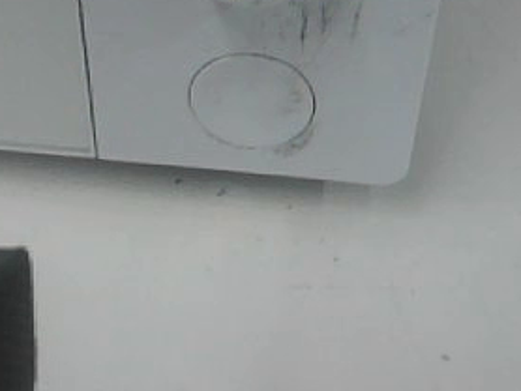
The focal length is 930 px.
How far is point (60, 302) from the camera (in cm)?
26.0
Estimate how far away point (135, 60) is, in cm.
25.5
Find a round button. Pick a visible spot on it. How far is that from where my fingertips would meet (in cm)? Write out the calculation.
Where the fingertips would meet: at (304, 312), depth ≈ 12.0 cm
Round button: at (252, 101), depth ≈ 26.1 cm
Forward = object depth - fingertip depth = 26.1 - 12.0 = 14.1 cm
Right of the fingertips ≈ -1.4 cm
Down from the fingertips ≈ -2.2 cm
Total distance = sqrt(forward^2 + right^2 + down^2) = sqrt(14.1^2 + (-1.4)^2 + (-2.2)^2) = 14.3 cm
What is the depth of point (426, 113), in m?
0.34
